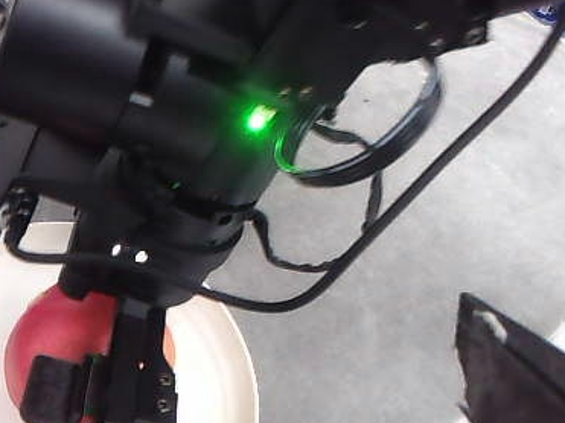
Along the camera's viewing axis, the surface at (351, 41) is 0.198 m out.
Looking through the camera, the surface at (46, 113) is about 0.206 m away.
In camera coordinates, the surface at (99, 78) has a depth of 0.196 m.
